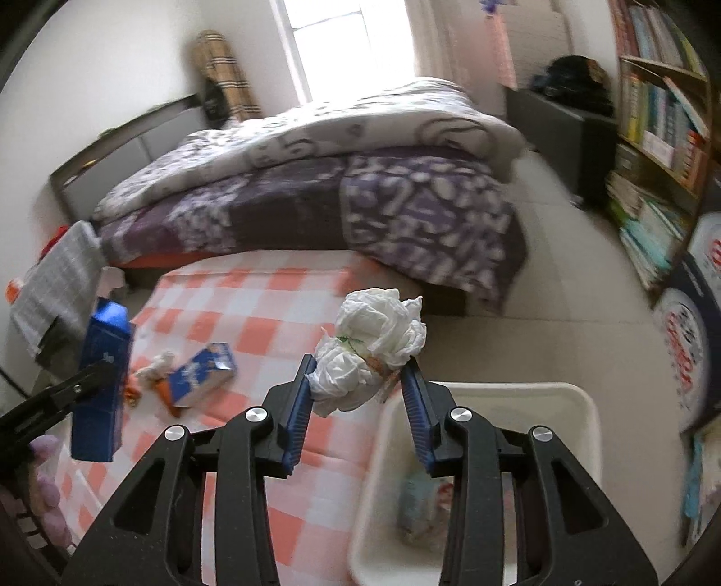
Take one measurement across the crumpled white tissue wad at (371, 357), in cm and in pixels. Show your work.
Real span ≈ 3.3 cm
Edge pixels: (333, 335), (398, 373)
Span in the image = √((398 - 333)² + (373 - 335)²) = 75 px
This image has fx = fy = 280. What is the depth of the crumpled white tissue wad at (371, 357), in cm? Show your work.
Distance from the camera = focal length × real span / span in the image = 280 × 3.3 / 75 = 12.3 cm
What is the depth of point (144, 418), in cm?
28.3
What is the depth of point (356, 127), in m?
0.47
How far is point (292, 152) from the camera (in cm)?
54.0
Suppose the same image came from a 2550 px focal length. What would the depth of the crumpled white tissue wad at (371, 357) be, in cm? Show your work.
Distance from the camera = focal length × real span / span in the image = 2550 × 3.3 / 75 = 112.2 cm
